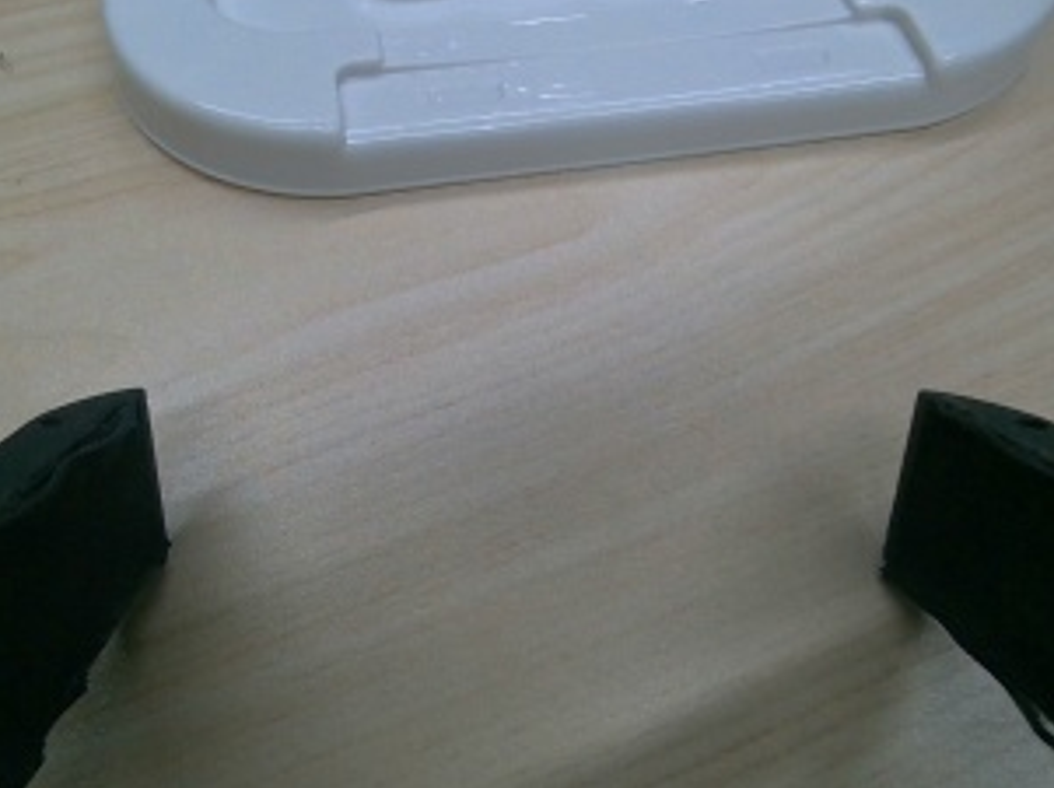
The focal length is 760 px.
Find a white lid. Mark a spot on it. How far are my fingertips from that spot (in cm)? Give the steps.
Where the fingertips would meet: at (524, 425), depth: about 11.2 cm
White lid: at (327, 75), depth: about 11.7 cm
Forward = object depth - fingertip depth = 11.7 - 11.2 = 0.5 cm
Right of the fingertips: about -3.0 cm
Down from the fingertips: about -5.4 cm
Distance = sqrt(forward^2 + right^2 + down^2) = sqrt(0.5^2 + (-3.0)^2 + (-5.4)^2) = 6.2 cm
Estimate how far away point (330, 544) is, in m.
0.098
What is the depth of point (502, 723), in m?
0.088
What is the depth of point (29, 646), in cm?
6.4
